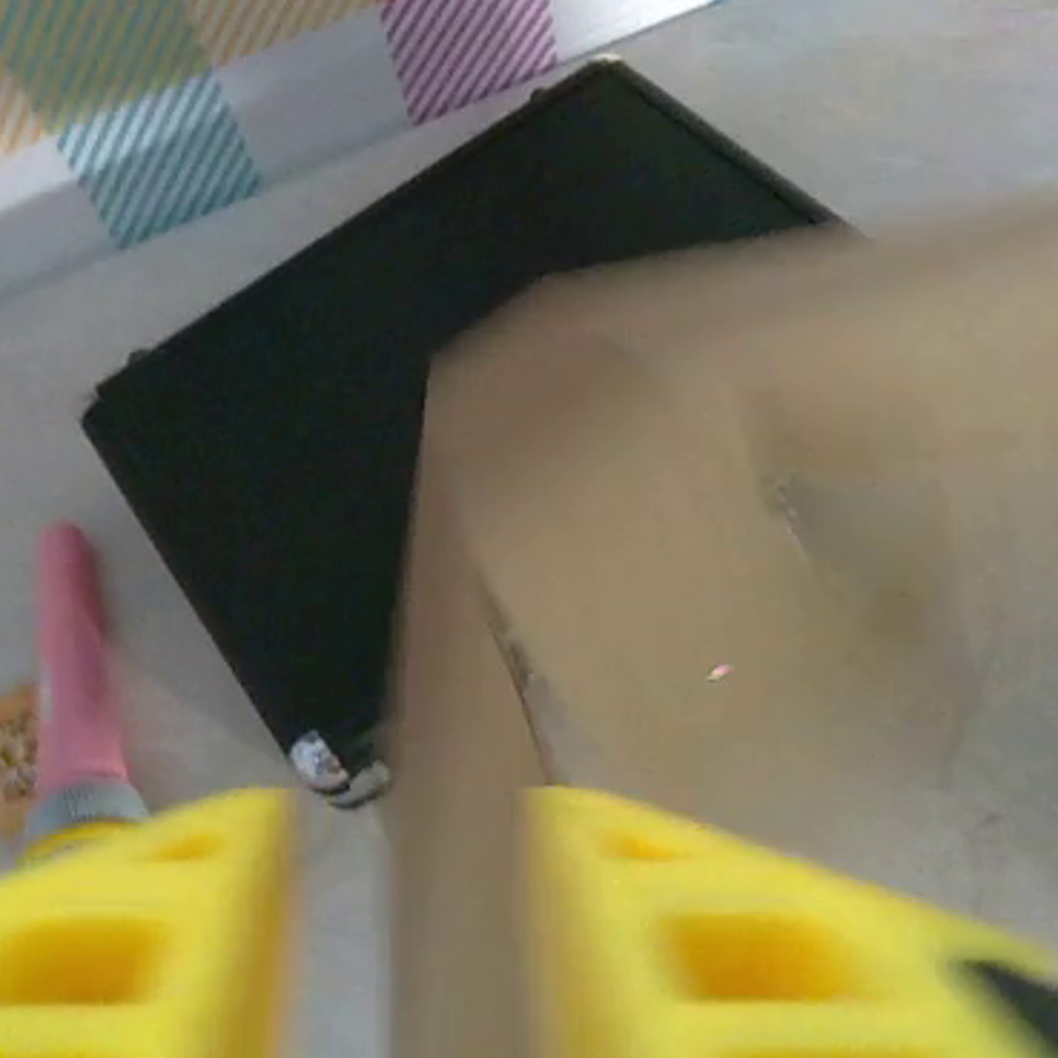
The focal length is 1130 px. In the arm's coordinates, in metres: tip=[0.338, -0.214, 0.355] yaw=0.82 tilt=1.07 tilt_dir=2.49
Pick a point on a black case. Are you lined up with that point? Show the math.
Black case: at (305, 422)
Where the gripper would land if lowered straight down: below the image
Gap right in the image ≈ -0.086 m
Gap up in the image ≈ 0.233 m
Image right, in the arm's axes = (cos(yaw), sin(yaw)) = (cos(0.82), sin(0.82)) = (0.682, 0.731)
Image up, in the arm's axes = (-sin(yaw), cos(yaw)) = (-0.731, 0.682)
Move = gap right * image right + gap up * image up = -0.086 * (0.682, 0.731) + 0.233 * (-0.731, 0.682) = (-0.229, 0.096) m
Goal = tip + move = (0.338, -0.214) + (-0.229, 0.096) = (0.109, -0.118) m
Distance to move = sqrt((-0.229)^2 + 0.096^2) = 0.248 m
Lined up (within 0.02 m)? 0.248 >= 0.02, so no
